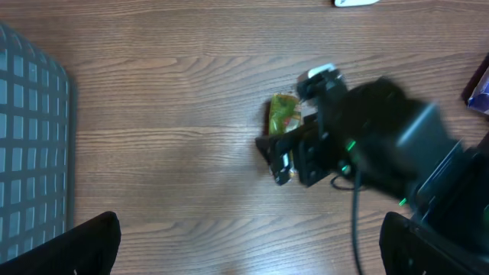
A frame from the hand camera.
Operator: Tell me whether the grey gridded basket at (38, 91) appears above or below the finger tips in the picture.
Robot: above
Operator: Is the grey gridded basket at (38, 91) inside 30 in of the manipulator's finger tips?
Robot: yes
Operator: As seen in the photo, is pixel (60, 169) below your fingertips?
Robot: no
